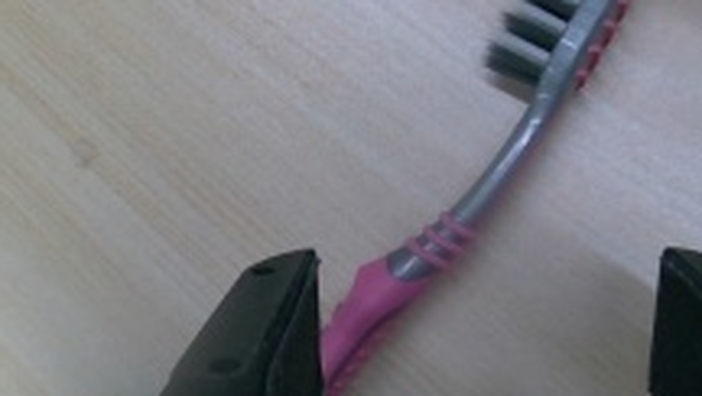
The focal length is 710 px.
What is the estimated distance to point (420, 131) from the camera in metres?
0.135

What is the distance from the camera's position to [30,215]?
15.7 centimetres

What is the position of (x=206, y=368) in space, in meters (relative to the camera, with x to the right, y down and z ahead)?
(-0.014, 0.017, 0.070)

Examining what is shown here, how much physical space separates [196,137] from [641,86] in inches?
3.42

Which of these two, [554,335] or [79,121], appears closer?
[554,335]

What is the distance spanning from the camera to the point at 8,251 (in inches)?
6.22

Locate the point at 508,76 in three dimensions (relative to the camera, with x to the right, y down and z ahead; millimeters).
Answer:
(30, -22, 131)

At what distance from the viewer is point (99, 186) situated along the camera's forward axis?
15.3 cm

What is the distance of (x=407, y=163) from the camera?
0.442 feet

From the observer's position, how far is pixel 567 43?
0.384 ft

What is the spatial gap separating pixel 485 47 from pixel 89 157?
8.5 centimetres

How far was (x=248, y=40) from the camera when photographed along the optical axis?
0.485ft

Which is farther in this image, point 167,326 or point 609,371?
point 167,326

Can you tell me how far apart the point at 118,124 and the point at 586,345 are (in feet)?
0.342

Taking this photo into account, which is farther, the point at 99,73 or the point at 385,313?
the point at 99,73

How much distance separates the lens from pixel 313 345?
95 mm

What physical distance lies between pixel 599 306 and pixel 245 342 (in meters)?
0.072

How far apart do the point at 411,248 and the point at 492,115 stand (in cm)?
3.0

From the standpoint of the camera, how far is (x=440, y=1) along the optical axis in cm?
13.7

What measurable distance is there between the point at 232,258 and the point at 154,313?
20 millimetres

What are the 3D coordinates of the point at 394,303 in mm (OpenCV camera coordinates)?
(8, 18, 121)
